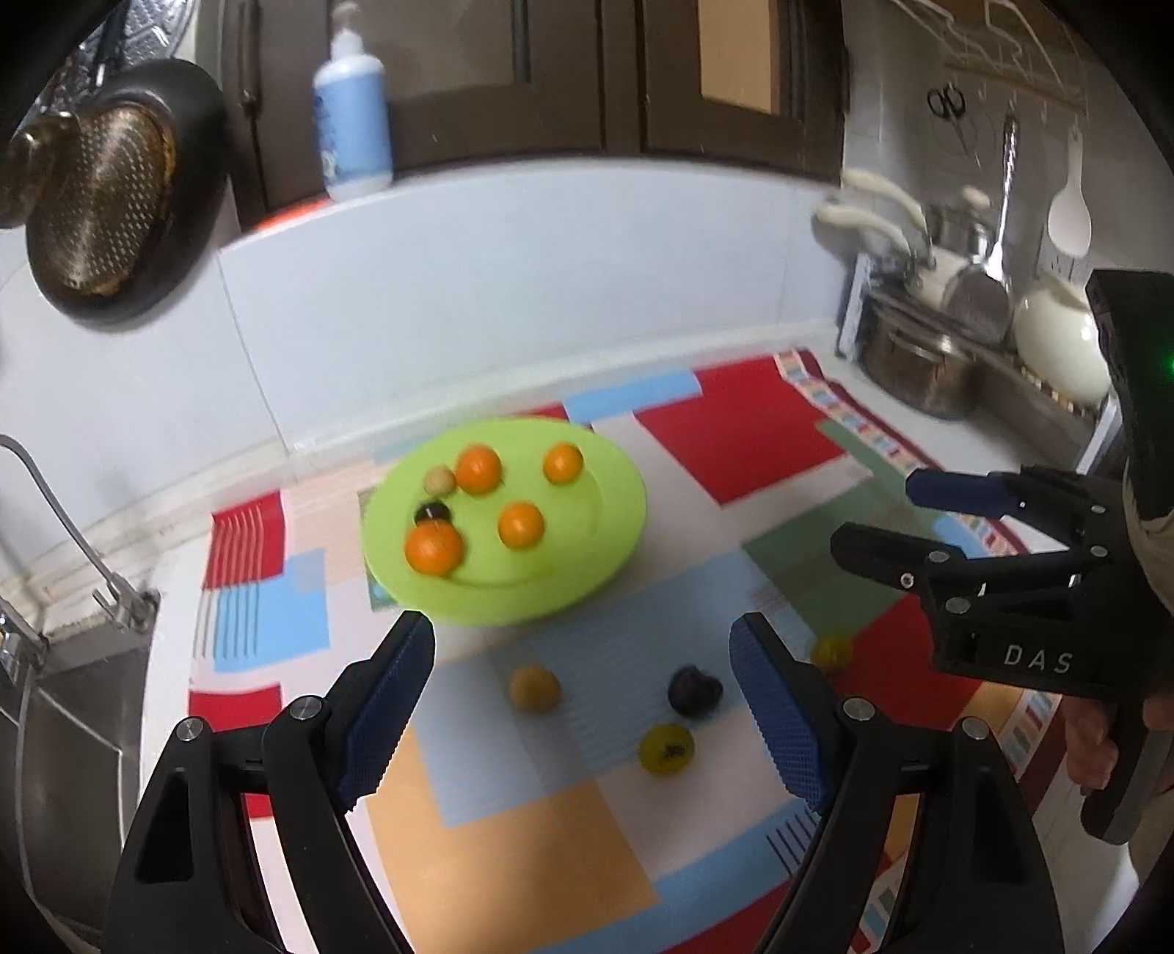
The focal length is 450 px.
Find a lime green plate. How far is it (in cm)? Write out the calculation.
Pixel: (596, 514)
Edges: (364, 554), (643, 486)
Size in pixels = sqrt((643 - 364)**2 + (554 - 486)**2) = 287 px
Physical size ~ 21.5 cm
Distance from the camera = focal length * physical size / size in pixels = 450 * 21.5 / 287 = 33.7 cm
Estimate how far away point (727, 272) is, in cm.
43.7
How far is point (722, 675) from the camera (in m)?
0.245
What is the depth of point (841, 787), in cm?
5.1
